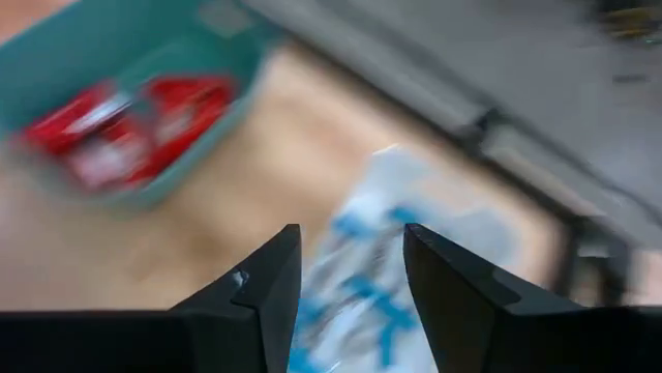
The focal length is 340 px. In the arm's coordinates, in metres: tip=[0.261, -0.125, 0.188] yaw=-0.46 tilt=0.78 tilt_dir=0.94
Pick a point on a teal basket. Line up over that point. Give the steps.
Teal basket: pixel (125, 40)
Going straight down, the gripper lands at: (302, 295)
Offset right in the picture ~ -0.181 m
Offset up in the picture ~ 0.221 m
Picture right, in the arm's axes = (cos(yaw), sin(yaw)) = (cos(-0.46), sin(-0.46)) = (0.896, -0.444)
Picture up, in the arm's axes = (-sin(yaw), cos(yaw)) = (0.444, 0.896)
Move = offset right * picture right + offset up * picture up = -0.181 * (0.896, -0.444) + 0.221 * (0.444, 0.896) = (-0.064, 0.278) m
Target = tip + move = (0.261, -0.125) + (-0.064, 0.278) = (0.197, 0.153) m
Length of the move = sqrt((-0.064)**2 + 0.278**2) = 0.285 m
Lined up before the move (within 0.02 m)? 0.285 >= 0.02, so no
